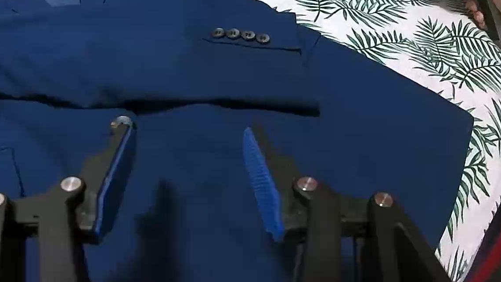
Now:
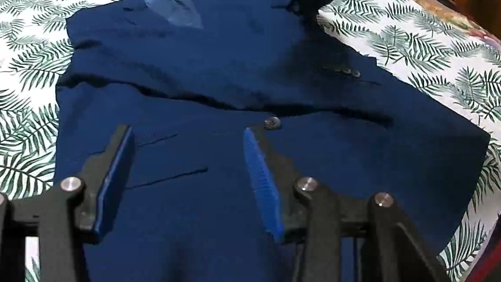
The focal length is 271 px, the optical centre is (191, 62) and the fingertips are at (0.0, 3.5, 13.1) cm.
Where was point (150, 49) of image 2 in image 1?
[17, 41]
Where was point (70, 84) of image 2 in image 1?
out of view
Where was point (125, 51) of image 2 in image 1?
out of view
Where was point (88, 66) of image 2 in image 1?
out of view
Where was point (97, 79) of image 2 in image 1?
out of view
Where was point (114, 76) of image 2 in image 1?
out of view
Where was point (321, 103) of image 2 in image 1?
[210, 88]
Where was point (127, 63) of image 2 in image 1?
out of view
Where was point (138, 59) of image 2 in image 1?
out of view
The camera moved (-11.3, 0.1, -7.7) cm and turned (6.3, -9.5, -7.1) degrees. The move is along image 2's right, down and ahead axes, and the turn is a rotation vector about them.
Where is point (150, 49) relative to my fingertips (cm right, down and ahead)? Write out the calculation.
Same point in image 1: (17, 41)
Lens distortion: too large to triangulate
Estimated depth ≈ 38.3 cm
Right of the camera = (x - centre x) * depth / focal length = (150 - 191) * 38.3 / 271 = -5.8 cm
Down from the camera = (y - centre y) * depth / focal length = (49 - 62) * 38.3 / 271 = -1.8 cm
Offset = (right, down, depth) - fingertips = (-5.8, -1.8, 38.3) - (0.0, 3.5, 13.1) = (-5.8, -5.3, 25.2) cm
Between the fingers? no
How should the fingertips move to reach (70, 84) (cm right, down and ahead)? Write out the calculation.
Same point in image 1: out of view, so can't triangulate
Estimated depth ≈ 33.8 cm
Right of the camera ≈ -16.2 cm
Down from the camera ≈ 2.9 cm
Offset = (right, down, depth) - fingertips = (-16.2, 2.9, 33.8) - (0.0, 3.5, 13.1) = (-16.2, -0.6, 20.7) cm
Between the fingers? no
